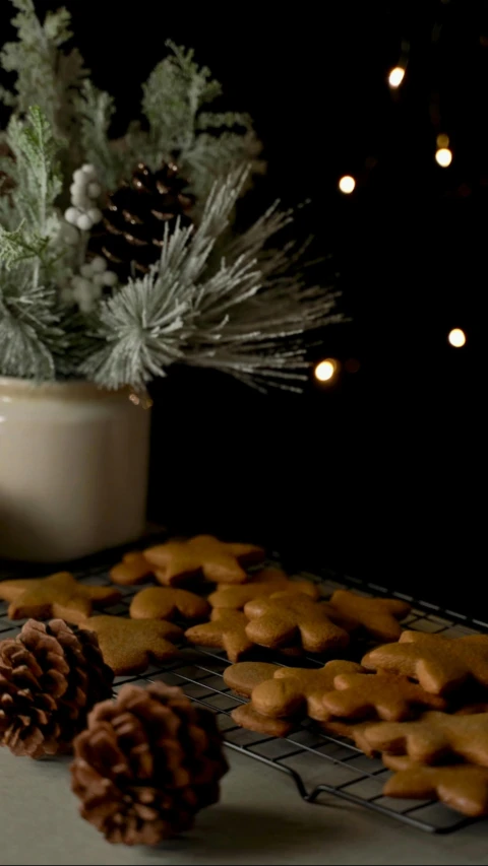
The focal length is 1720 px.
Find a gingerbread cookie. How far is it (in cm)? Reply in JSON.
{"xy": [378, 697], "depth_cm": 80.5}
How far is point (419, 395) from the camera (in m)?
1.067
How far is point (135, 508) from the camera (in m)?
1.061
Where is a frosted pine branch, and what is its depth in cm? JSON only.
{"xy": [214, 308], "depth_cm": 101.5}
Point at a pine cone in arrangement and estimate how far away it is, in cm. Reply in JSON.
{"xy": [146, 763], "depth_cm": 72.4}
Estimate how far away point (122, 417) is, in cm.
102.6
